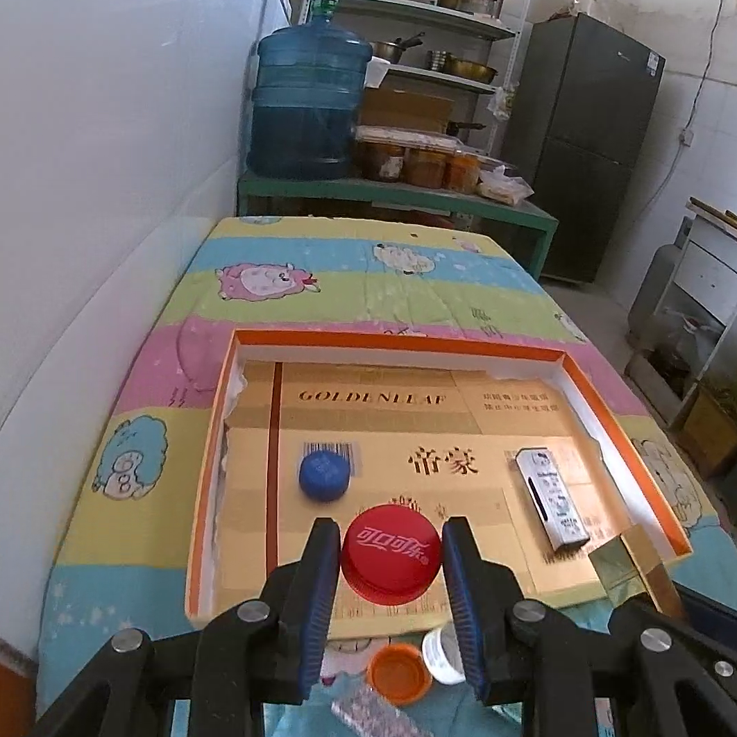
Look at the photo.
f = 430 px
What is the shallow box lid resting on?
It rests on a colourful striped cloth printed with cartoon sheep.

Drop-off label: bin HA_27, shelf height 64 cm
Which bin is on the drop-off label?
The label gives bin HA_27.

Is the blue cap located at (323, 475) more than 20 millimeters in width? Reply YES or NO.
YES

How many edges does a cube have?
A cube has twelve edges.

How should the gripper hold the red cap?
Grip it gently by its opposite sides and keep it level while lifting.

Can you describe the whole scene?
A black gripper is over a bed-like surface or table covered in a striped cartoon cloth, with a red cap between its fingers. A shallow orange-rimmed box lid there holds a blue round object and a small whitish box. Behind it are a large blue water bottle, jars, shelves with pans and a dark fridge.

